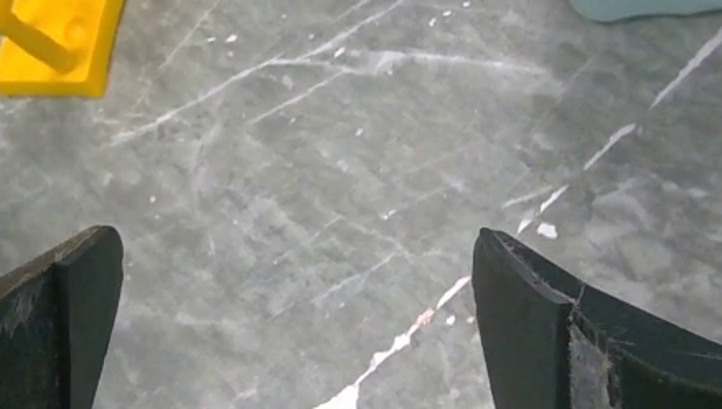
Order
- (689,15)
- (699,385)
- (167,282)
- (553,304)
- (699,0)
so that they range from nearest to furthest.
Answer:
(699,385) < (553,304) < (699,0) < (689,15) < (167,282)

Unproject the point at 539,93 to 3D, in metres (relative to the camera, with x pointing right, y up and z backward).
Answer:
(0.087, 0.055, -0.351)

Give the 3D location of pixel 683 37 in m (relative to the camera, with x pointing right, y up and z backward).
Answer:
(0.152, 0.079, -0.341)

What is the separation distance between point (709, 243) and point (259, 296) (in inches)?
8.16

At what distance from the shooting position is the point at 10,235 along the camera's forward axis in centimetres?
41.1

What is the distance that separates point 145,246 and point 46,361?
28.3 centimetres

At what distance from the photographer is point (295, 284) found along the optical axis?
1.172 ft

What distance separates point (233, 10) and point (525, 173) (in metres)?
0.194

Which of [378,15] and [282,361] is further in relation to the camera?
[378,15]

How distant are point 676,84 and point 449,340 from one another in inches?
6.23

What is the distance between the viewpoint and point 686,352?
84 millimetres

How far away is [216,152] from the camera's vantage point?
38.9cm

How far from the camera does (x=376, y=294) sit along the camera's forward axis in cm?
34.6

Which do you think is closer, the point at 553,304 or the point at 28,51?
the point at 553,304

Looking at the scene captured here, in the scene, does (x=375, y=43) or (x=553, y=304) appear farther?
(x=375, y=43)

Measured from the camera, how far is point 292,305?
0.355 m

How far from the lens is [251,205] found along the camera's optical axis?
37.5cm

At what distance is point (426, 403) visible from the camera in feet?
1.074

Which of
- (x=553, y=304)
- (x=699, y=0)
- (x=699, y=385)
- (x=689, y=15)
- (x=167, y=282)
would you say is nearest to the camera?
(x=699, y=385)

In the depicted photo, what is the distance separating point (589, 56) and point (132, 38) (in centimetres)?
26.3

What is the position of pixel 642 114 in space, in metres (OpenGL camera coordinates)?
(0.130, 0.042, -0.336)

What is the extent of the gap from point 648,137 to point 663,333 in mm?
263

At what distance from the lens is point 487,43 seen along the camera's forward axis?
14.36 inches
